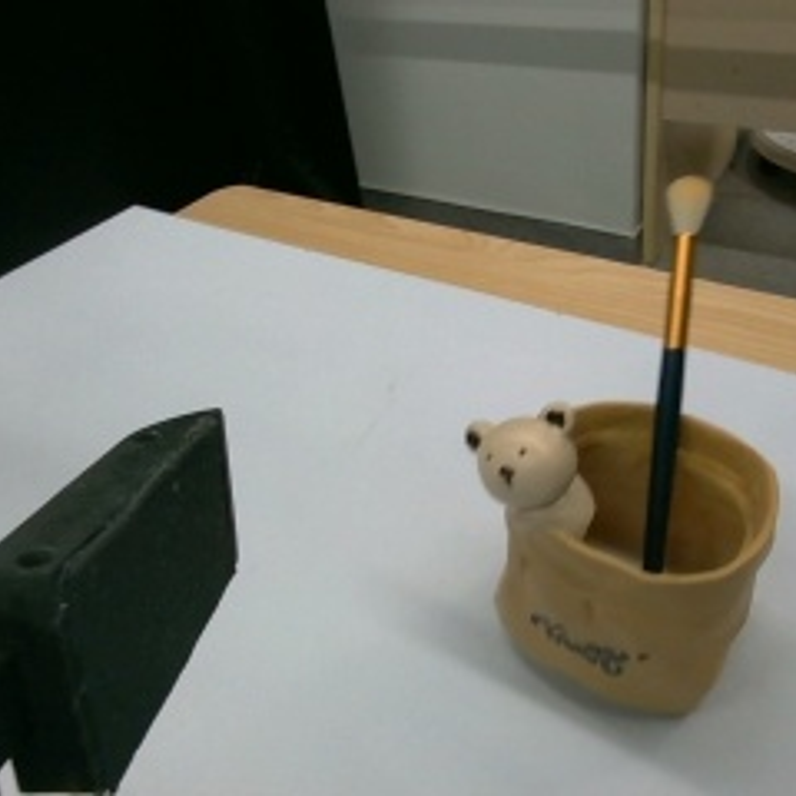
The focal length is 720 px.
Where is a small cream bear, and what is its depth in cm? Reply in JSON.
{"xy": [525, 456], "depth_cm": 19.0}
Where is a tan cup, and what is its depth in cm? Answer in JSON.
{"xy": [628, 628], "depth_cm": 20.0}
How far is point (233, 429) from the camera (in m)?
0.369
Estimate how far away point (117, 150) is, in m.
1.398
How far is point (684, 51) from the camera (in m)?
1.296
